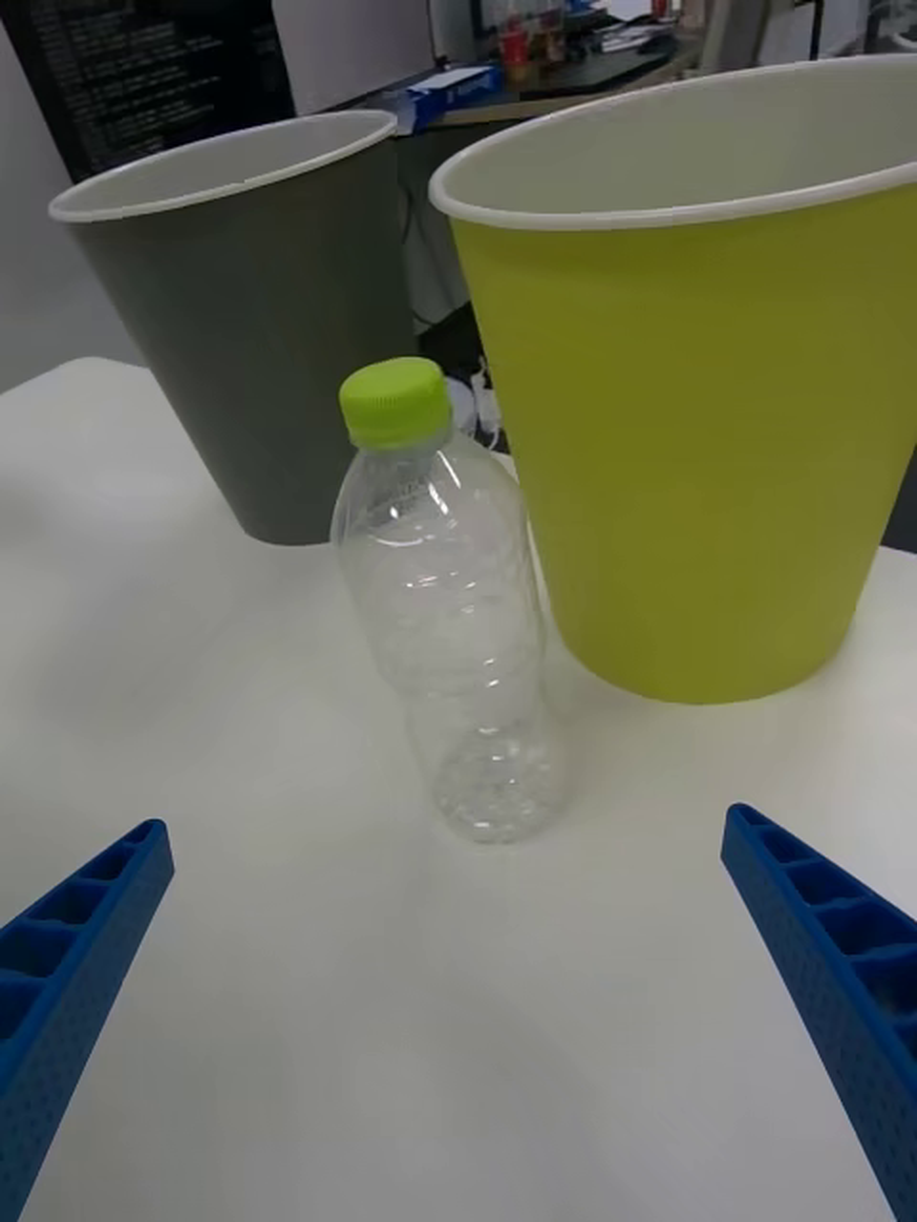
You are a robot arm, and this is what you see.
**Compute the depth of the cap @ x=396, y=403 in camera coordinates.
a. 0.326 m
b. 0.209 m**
b

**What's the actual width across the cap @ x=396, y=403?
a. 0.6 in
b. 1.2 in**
b

